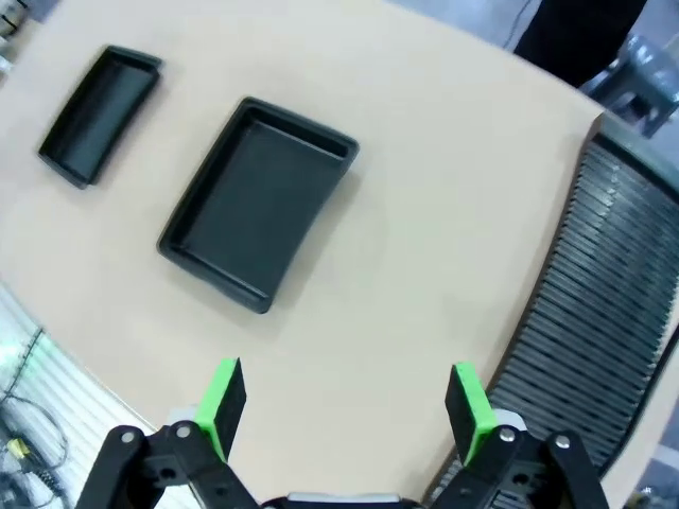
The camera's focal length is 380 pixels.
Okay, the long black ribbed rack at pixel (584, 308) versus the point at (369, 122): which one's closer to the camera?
long black ribbed rack at pixel (584, 308)

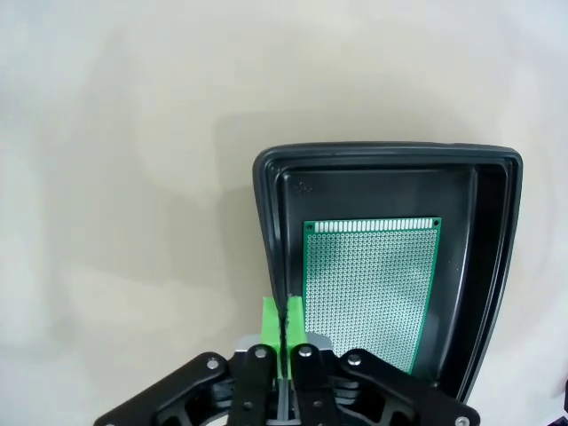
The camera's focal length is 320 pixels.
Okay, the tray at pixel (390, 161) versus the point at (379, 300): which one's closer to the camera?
tray at pixel (390, 161)

